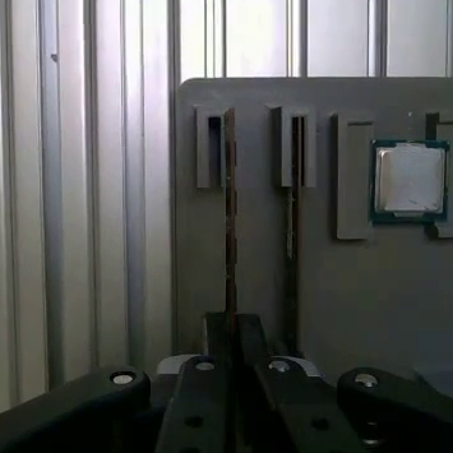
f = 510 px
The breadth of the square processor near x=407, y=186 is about 3 cm.
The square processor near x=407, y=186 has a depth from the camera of 23 cm.
